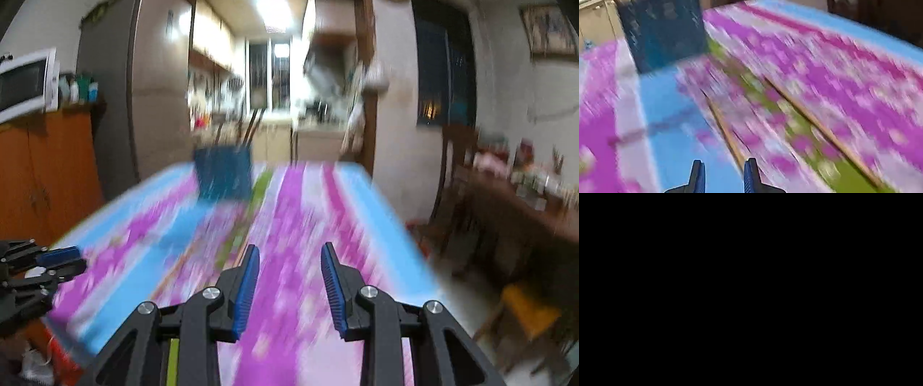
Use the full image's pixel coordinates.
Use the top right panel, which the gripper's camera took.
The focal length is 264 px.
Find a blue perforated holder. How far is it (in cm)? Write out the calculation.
Location: (663, 29)
Edge pixels: (625, 37), (702, 20)
Size in the image = sqrt((702 - 625)^2 + (37 - 20)^2) = 79 px
Physical size: about 14.5 cm
Depth = focal length * physical size / size in the image = 264 * 14.5 / 79 = 48.5 cm
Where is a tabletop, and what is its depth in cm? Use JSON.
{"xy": [872, 80], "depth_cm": 32.4}
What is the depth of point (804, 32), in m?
0.513
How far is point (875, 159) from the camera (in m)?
0.215
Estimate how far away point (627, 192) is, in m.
0.240
